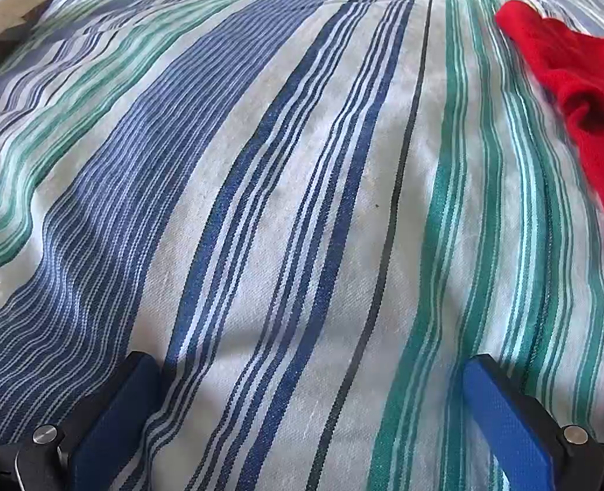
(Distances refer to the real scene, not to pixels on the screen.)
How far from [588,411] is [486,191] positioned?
0.272ft

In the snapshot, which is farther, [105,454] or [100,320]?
[100,320]

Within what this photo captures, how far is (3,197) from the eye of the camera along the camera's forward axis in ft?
0.39

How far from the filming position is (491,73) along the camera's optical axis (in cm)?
16.5

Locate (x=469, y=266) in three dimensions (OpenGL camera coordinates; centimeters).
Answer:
(5.1, -0.6, -10.3)

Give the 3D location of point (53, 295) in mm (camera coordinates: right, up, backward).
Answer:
(-81, -15, -97)

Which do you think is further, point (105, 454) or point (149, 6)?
point (149, 6)

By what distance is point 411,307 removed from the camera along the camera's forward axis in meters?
0.10

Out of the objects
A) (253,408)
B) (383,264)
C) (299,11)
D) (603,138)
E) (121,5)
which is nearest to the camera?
(253,408)

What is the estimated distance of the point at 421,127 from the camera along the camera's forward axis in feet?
0.43

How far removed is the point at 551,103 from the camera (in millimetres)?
155

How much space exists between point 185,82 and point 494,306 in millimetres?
154

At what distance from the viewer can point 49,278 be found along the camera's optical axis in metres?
0.10

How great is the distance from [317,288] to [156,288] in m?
0.05

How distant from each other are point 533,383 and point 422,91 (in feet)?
0.41

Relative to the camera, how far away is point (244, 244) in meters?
0.10

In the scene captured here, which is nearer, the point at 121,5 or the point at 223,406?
the point at 223,406

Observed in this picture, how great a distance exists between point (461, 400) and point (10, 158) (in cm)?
20.9

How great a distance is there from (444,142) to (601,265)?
3.09 inches

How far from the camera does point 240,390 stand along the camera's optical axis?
0.274ft

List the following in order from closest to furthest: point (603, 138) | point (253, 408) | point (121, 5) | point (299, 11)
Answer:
point (253, 408) → point (603, 138) → point (299, 11) → point (121, 5)

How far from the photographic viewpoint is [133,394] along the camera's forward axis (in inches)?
3.02

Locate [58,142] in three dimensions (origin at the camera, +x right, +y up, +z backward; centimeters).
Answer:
(-11.0, 4.8, -13.2)
